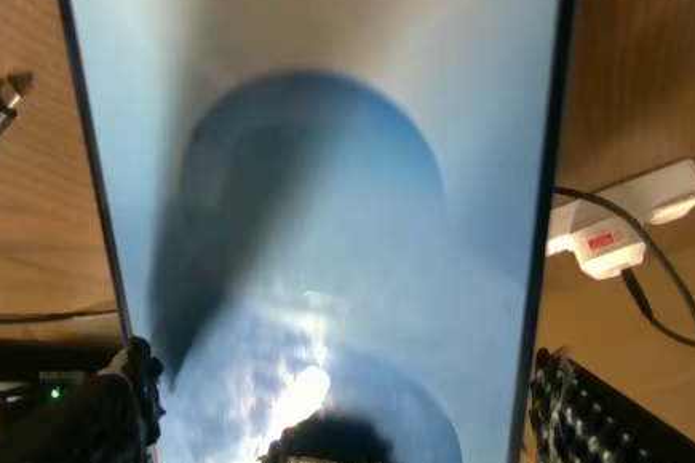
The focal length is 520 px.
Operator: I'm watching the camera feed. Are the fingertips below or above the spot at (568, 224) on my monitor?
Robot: Below.
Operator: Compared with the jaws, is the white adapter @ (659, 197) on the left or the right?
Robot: Right.
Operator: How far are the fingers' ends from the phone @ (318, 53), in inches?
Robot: 2.3 inches.
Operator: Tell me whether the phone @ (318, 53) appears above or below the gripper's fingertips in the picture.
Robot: Above.
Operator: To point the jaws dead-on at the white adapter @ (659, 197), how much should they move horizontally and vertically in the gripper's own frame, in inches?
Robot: Right by 9.1 inches, then down by 3.7 inches.
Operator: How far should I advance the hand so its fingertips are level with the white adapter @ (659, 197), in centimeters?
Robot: 27.5 centimeters.
